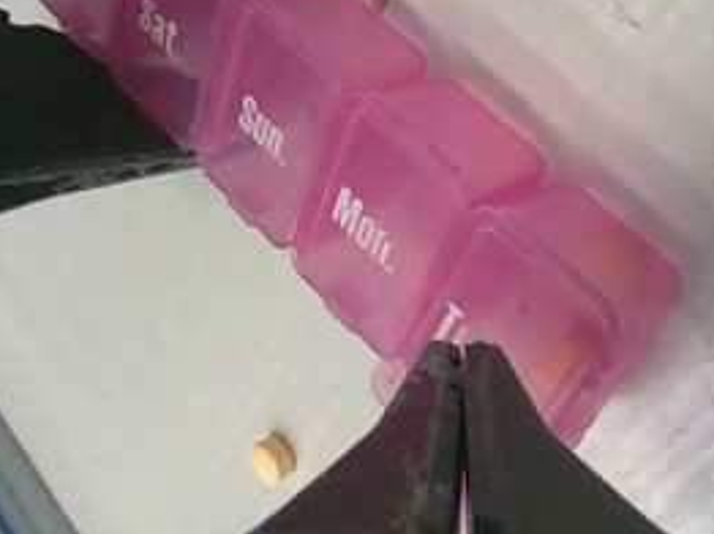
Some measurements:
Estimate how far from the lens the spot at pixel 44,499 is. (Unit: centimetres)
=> 37.5 centimetres.
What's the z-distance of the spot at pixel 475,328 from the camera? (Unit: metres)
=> 0.157 metres.
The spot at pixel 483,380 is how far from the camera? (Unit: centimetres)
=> 12.6 centimetres.
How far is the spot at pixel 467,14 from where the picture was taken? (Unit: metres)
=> 0.170 metres.
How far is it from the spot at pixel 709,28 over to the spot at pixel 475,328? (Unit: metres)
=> 0.054 metres.
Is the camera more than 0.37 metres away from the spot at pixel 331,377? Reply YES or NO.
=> NO.
